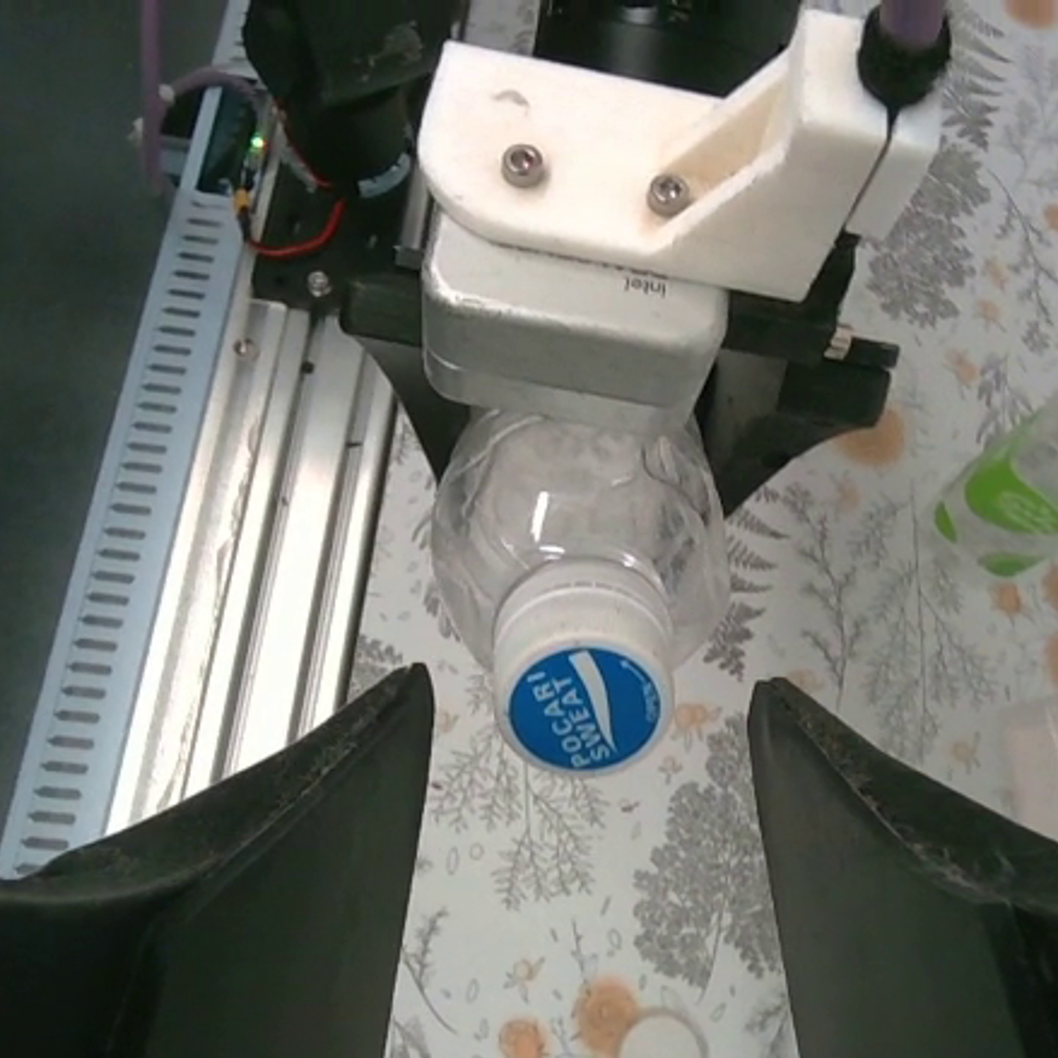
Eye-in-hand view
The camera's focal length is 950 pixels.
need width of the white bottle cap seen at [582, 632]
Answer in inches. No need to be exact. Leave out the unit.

1

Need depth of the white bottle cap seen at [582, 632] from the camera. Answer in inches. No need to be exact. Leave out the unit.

6

